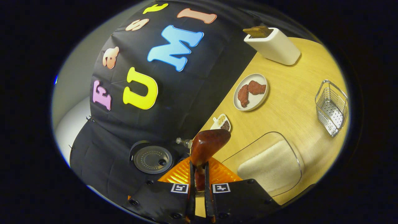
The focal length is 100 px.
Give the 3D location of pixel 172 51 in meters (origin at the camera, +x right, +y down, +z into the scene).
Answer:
(-0.190, -0.499, 0.559)

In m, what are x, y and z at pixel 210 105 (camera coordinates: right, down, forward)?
(0.090, -0.076, 0.791)

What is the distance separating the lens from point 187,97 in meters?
0.747

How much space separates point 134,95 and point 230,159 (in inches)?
33.68

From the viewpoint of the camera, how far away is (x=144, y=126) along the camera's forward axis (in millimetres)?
845

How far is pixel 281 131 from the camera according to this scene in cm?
23.2

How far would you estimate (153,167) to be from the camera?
0.422 m

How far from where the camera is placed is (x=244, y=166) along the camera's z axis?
0.276m

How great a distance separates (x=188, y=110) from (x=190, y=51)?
51.8cm

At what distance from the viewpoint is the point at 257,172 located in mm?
218

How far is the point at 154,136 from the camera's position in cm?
90.6

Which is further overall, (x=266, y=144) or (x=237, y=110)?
(x=237, y=110)

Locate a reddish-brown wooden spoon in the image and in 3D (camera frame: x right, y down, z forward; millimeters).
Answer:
(206, 144), at (6, 30, 84)

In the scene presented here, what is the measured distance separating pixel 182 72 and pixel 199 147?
0.682 m

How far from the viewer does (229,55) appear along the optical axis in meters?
0.585

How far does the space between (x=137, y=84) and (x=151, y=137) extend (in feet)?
1.966

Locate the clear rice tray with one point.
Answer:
[270, 164]

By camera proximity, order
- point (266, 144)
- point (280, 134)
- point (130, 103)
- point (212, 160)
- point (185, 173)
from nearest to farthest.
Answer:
1. point (185, 173)
2. point (212, 160)
3. point (280, 134)
4. point (266, 144)
5. point (130, 103)

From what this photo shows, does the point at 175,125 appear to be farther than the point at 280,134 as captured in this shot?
Yes
